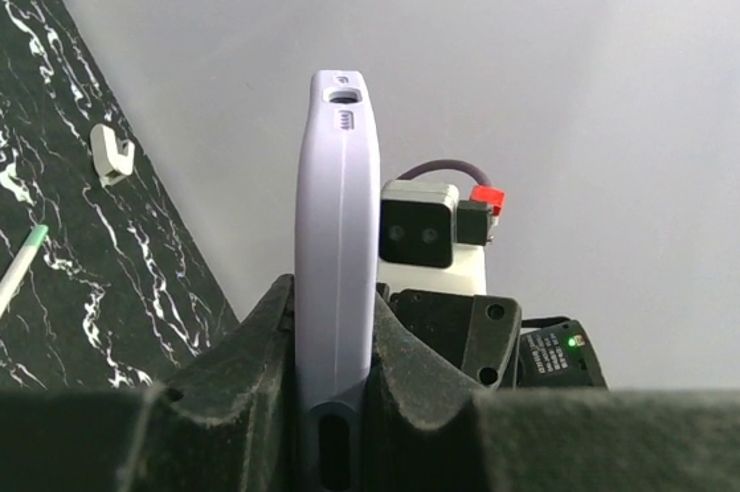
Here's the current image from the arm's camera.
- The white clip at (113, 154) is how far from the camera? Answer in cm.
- 63.1 cm
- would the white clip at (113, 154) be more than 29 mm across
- yes
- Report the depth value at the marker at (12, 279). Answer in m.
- 0.458 m
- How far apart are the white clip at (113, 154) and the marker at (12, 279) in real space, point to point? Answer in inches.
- 8.3 in
